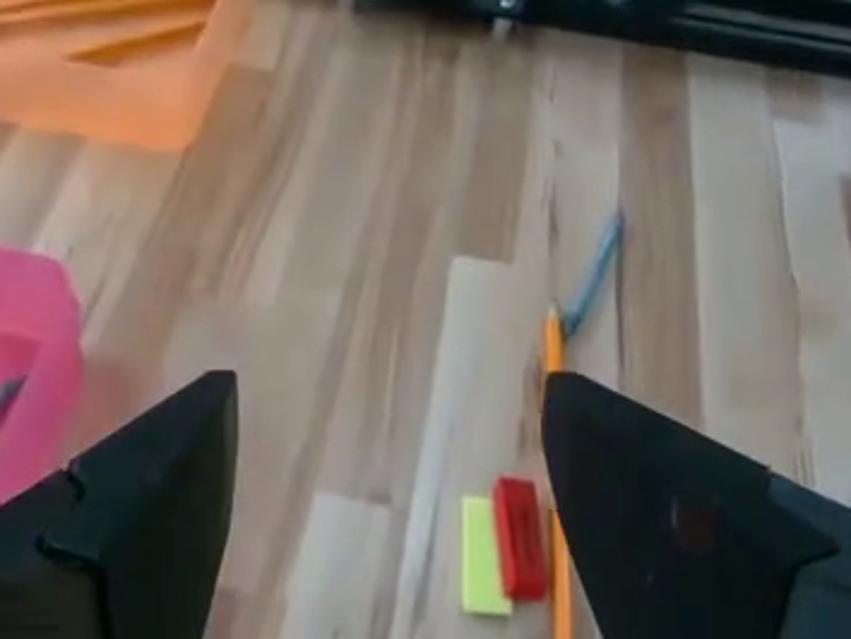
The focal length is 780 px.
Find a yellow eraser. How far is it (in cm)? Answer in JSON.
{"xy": [486, 601], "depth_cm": 32.7}
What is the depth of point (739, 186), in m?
0.465
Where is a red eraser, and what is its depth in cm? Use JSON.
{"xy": [518, 522], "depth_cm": 33.6}
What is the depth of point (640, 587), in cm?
8.2
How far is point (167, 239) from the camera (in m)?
0.430
